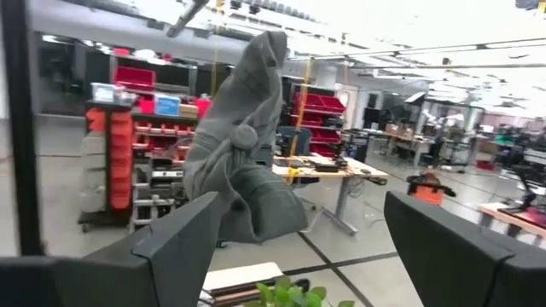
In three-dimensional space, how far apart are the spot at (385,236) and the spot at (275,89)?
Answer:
roughly 3.68 m
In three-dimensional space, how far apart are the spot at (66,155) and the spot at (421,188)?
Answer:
roughly 5.76 m
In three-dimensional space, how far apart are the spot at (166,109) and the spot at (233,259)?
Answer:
roughly 1.49 m
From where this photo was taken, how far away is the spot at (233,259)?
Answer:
2.58 m.
